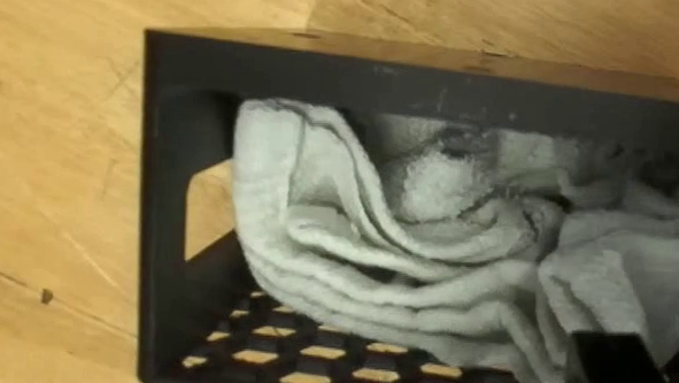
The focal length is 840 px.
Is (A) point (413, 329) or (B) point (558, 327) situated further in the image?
(A) point (413, 329)

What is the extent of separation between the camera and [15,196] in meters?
0.342

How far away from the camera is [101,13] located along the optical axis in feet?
1.053

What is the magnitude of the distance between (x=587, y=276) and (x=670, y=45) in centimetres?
13.0

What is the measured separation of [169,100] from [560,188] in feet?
0.326

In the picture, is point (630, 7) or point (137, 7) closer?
point (630, 7)

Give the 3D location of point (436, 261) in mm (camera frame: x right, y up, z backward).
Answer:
(26, -18, -221)

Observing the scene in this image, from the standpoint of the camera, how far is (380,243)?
0.225m

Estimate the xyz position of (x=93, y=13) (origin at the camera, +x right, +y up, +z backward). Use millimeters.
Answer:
(-85, 62, -322)

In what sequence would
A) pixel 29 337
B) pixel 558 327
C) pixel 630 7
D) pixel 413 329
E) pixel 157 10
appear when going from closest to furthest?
pixel 558 327 → pixel 413 329 → pixel 630 7 → pixel 157 10 → pixel 29 337

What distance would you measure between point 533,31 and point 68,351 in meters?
0.219

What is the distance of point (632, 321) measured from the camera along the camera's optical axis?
0.181m

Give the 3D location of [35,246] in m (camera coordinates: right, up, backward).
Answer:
(-0.116, -0.022, -0.344)

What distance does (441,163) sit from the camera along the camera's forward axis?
0.223 metres

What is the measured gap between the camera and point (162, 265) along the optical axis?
0.198 metres

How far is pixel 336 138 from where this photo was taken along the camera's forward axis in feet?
0.734

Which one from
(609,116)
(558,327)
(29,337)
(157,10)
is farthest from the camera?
(29,337)

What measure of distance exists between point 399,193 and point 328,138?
26 millimetres

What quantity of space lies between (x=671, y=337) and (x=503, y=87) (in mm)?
73

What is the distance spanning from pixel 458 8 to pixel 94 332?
189 millimetres

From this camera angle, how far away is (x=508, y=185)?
22.8cm

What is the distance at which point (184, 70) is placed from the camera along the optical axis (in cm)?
18.6

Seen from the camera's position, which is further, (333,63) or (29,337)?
(29,337)
